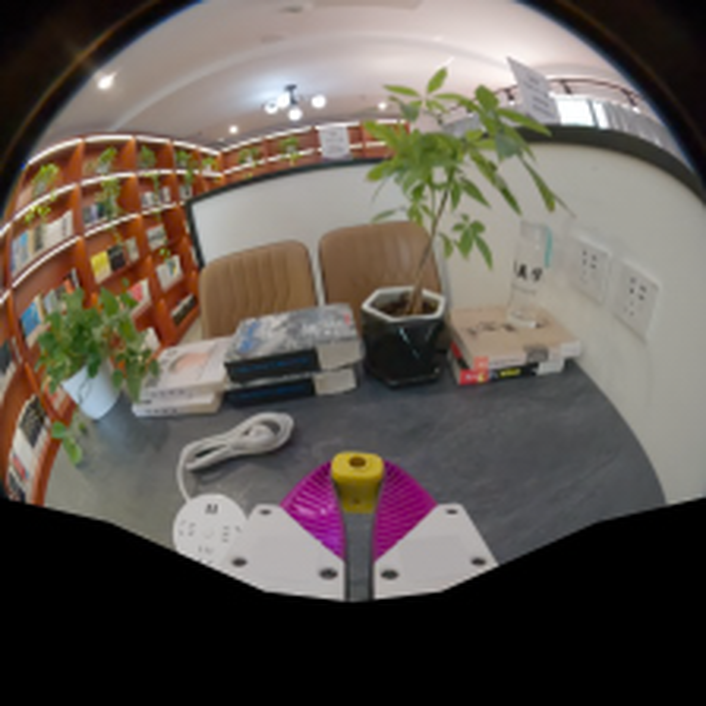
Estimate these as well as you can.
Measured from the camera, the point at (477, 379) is 39.4cm away.
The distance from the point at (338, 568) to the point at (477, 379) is 38.4cm.
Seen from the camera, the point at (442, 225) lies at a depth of 97.9cm.
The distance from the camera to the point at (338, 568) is 6.4cm.
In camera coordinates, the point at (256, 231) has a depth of 126.8cm.
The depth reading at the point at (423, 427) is 34.7cm.
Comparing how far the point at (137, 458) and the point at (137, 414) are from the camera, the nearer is the point at (137, 458).
